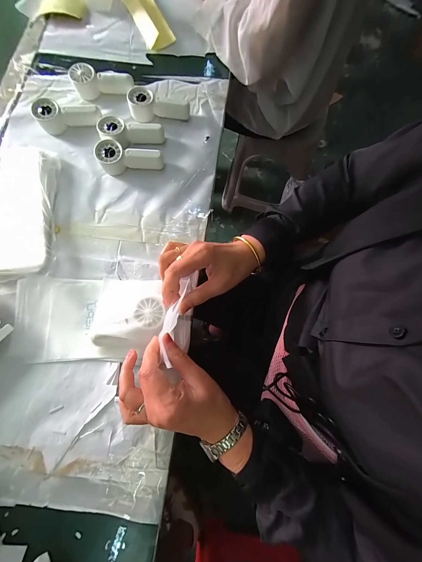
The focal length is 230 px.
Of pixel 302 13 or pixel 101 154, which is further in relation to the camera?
pixel 302 13

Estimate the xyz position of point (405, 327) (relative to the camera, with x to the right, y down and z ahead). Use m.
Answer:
(0.150, 0.036, 0.177)

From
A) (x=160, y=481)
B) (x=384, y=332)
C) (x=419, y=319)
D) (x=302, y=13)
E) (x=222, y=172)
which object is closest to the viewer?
(x=419, y=319)

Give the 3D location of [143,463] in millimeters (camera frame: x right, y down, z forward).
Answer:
(-89, 241, 302)

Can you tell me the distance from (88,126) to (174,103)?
166 millimetres

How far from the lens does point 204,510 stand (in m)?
0.851

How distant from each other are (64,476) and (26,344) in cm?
18.3

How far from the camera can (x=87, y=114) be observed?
41.2 cm

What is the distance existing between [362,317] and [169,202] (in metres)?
0.328

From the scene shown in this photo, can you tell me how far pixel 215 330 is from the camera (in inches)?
18.08

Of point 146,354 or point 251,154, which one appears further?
point 251,154

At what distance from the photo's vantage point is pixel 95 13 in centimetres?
52.0

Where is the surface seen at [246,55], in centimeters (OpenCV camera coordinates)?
(6.7, -42.4, 43.0)

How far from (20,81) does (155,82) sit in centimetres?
27.0

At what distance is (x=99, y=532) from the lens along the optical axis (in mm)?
287

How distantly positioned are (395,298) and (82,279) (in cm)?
39.3

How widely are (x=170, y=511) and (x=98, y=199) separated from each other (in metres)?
1.059

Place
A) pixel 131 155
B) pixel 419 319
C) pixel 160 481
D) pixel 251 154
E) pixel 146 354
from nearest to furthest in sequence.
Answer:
pixel 419 319, pixel 146 354, pixel 160 481, pixel 131 155, pixel 251 154

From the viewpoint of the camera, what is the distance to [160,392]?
242 mm

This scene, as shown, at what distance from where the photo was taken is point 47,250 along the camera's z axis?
13.92 inches

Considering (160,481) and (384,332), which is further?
(160,481)

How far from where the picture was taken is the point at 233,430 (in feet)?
0.868

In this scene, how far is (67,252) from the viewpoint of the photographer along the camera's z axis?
370mm
